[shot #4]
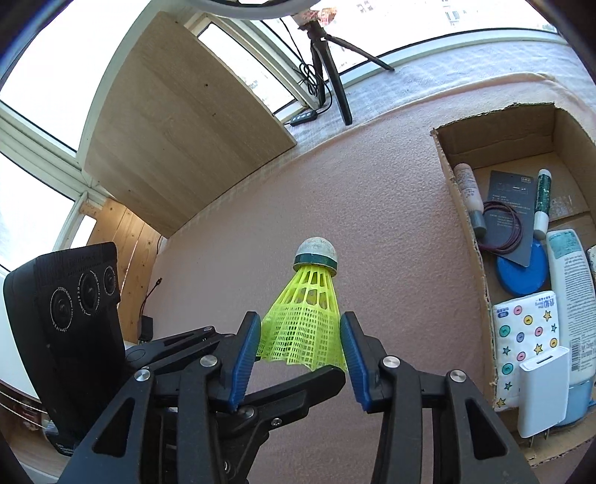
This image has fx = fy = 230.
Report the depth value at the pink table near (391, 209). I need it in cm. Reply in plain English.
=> Somewhere near 22.3 centimeters.
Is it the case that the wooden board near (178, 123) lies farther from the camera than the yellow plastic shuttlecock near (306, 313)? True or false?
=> True
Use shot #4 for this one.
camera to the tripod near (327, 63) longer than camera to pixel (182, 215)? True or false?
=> False
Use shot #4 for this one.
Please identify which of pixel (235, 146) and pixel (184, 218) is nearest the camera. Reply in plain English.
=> Pixel (235, 146) is closer.
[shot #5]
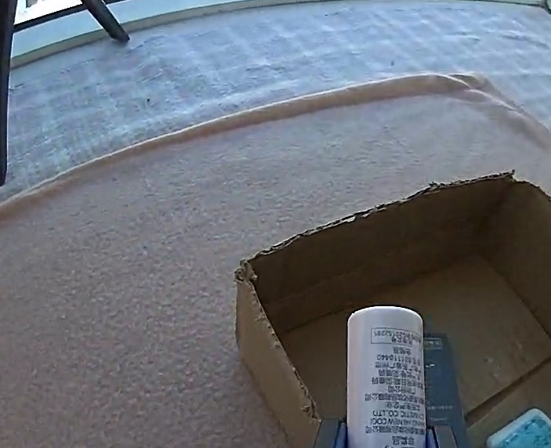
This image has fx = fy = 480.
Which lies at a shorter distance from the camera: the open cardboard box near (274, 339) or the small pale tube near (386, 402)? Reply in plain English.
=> The small pale tube sits closer.
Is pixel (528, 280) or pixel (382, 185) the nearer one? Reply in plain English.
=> Pixel (528, 280) is nearer.
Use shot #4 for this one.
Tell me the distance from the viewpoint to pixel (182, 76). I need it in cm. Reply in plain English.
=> Around 28.1 centimeters.
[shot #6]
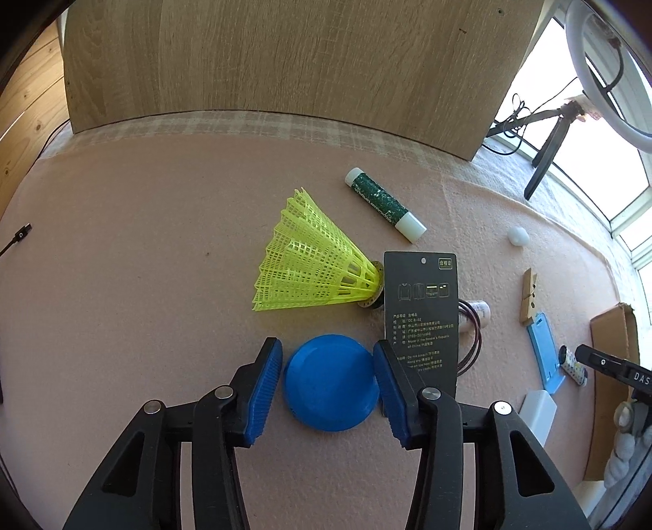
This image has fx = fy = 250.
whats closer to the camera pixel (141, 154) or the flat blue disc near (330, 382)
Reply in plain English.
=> The flat blue disc near (330, 382) is closer to the camera.
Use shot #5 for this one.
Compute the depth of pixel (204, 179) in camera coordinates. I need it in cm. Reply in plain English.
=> That's 29.9 centimeters.
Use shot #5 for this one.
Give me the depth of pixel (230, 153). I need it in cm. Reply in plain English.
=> Around 31.7 centimeters.
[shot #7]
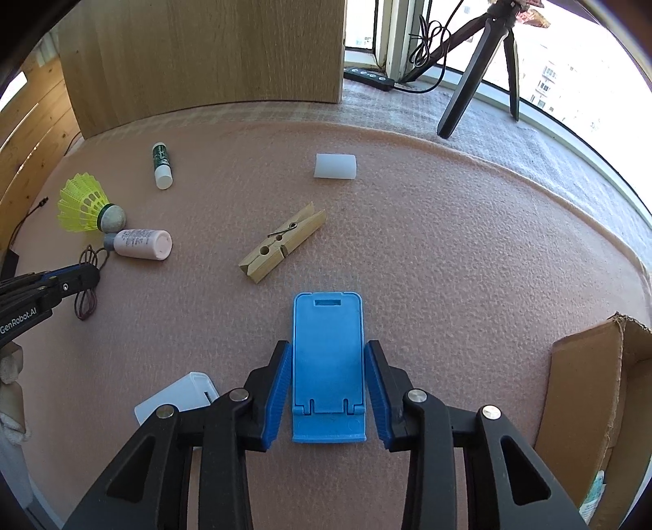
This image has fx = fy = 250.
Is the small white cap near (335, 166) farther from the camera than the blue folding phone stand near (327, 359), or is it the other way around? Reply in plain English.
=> I think the small white cap.
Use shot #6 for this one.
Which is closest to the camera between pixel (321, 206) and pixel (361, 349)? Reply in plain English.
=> Pixel (361, 349), it seems.
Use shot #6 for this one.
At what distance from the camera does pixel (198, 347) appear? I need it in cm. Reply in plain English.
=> I'd estimate 11.8 centimeters.
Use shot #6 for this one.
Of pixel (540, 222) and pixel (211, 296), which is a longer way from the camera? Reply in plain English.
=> Pixel (540, 222) lies farther out.
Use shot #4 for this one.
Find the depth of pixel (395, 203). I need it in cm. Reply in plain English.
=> I'd estimate 22.2 centimeters.
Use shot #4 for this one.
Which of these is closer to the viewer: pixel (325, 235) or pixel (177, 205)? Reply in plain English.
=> Pixel (325, 235) is nearer the lens.
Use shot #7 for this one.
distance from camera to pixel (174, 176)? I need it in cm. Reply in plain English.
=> Estimated at 18.3 centimeters.
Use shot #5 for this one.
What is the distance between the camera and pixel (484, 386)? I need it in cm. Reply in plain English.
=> Depth: 21.4 centimeters.
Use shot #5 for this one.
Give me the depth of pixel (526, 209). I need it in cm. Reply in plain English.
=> 23.8 centimeters or so.
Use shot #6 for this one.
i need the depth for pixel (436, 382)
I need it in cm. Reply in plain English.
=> Its depth is about 12.8 centimeters.
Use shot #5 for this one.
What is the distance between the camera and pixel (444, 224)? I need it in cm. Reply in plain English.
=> Pixel (444, 224) sits about 24.0 centimeters away.
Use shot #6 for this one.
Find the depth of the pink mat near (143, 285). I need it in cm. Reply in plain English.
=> 12.3 centimeters, roughly.
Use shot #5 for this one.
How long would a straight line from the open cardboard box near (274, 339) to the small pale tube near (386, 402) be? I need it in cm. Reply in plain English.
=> About 5.9 centimeters apart.
